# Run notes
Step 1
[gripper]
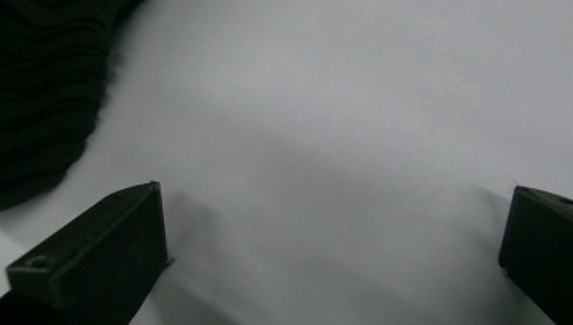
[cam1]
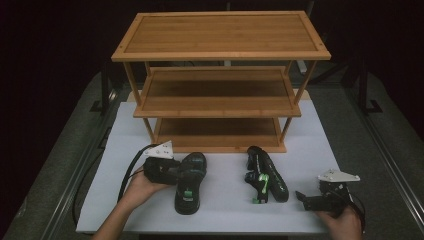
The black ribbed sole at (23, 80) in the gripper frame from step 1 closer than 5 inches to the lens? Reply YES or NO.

YES

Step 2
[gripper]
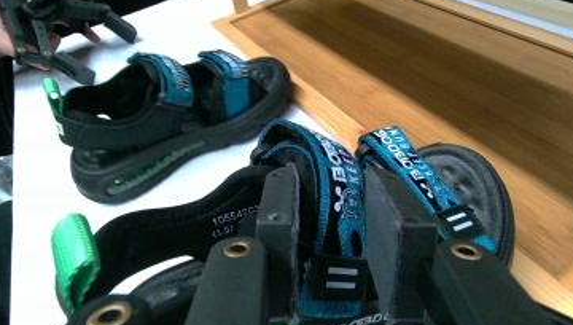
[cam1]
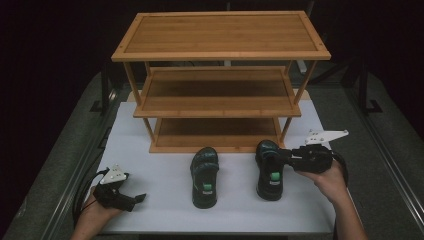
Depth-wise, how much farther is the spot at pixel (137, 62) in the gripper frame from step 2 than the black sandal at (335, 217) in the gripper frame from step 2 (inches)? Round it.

6 inches

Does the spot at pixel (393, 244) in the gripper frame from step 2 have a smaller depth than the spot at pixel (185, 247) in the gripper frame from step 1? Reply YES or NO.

YES

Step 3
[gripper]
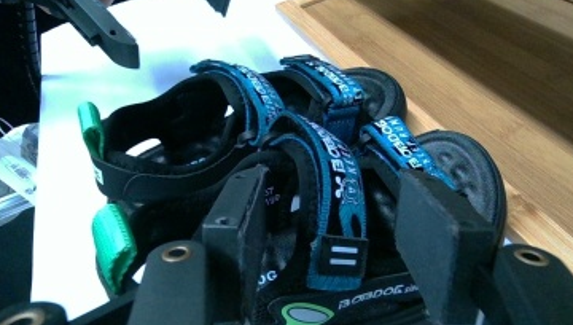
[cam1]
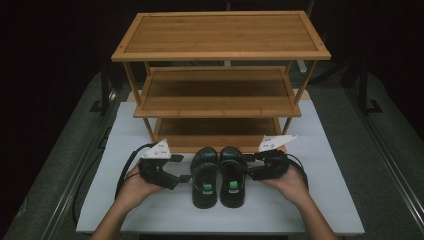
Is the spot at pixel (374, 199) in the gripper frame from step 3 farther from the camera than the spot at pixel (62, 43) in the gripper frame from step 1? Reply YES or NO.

YES

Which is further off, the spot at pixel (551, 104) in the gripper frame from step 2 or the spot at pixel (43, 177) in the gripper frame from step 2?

the spot at pixel (43, 177) in the gripper frame from step 2

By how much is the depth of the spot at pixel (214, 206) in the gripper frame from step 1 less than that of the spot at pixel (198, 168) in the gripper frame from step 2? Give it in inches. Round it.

7 inches

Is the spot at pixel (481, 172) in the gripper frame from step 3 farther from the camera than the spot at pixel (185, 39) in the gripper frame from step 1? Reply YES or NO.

YES

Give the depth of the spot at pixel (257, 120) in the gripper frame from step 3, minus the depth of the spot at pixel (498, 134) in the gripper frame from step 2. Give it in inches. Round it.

-3 inches

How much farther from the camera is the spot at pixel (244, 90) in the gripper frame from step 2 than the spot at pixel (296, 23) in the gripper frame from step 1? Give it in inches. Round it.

5 inches

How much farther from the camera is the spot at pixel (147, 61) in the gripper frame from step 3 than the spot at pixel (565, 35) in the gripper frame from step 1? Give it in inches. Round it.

9 inches

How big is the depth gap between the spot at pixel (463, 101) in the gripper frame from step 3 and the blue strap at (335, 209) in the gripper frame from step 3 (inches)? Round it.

5 inches

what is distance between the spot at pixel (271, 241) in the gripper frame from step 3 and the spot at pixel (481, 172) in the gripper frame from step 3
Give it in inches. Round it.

5 inches

